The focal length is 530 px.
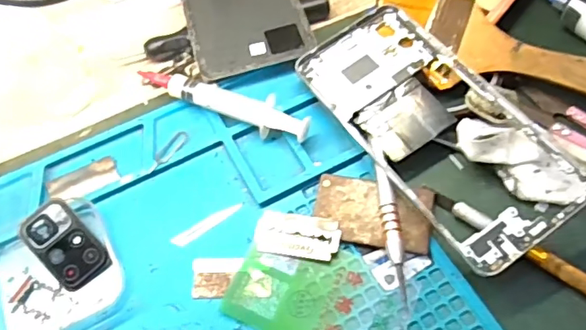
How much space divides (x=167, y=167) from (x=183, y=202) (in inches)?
0.96

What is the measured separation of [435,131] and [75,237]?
198mm

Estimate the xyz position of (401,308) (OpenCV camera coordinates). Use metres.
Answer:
(0.052, 0.068, 0.251)

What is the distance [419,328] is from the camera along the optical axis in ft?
0.81

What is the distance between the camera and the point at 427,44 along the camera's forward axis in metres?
0.31

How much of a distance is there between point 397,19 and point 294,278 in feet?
0.56

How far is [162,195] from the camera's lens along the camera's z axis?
0.29 m

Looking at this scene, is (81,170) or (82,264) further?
(81,170)

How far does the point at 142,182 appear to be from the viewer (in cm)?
29.6

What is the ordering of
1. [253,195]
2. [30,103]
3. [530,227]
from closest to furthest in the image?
[530,227]
[253,195]
[30,103]

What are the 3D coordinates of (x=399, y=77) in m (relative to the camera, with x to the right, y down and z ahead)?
(0.062, -0.051, 0.303)

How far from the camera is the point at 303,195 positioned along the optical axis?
0.29 metres

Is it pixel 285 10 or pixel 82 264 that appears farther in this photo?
pixel 285 10

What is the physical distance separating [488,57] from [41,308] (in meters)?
0.28

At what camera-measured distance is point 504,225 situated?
0.835 feet

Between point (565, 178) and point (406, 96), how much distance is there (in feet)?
0.31

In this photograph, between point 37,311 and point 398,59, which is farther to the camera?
point 398,59

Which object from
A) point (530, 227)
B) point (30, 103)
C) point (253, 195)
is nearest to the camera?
point (530, 227)

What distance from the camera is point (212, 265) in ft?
0.88

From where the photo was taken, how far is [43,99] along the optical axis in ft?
1.10

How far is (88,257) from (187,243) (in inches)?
1.94

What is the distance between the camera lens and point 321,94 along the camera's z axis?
0.31 m

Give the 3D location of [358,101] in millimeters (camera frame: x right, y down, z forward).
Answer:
(38, -36, 302)
